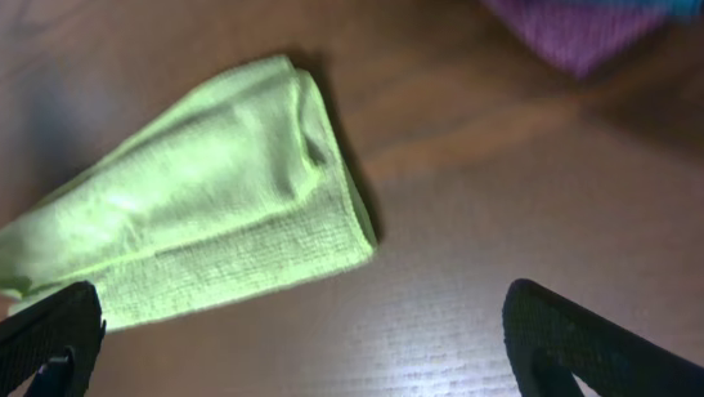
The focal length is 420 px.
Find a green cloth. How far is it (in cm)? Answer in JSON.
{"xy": [213, 215], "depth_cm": 23.3}
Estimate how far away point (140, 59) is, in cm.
28.4
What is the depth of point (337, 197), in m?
0.207
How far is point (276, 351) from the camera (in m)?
0.232
